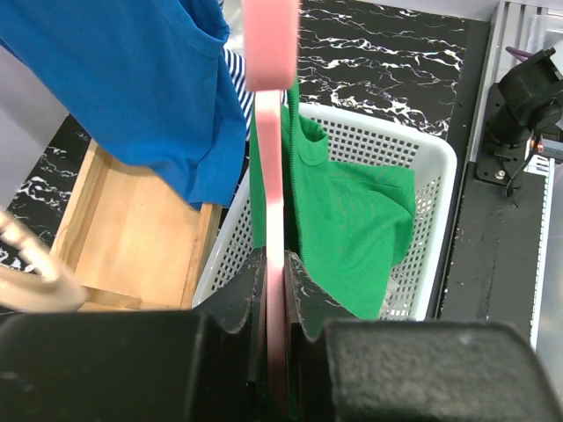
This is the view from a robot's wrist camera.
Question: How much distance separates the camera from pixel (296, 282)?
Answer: 10.2cm

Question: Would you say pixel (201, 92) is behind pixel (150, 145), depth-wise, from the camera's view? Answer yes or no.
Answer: no

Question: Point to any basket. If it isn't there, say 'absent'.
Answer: (441, 176)

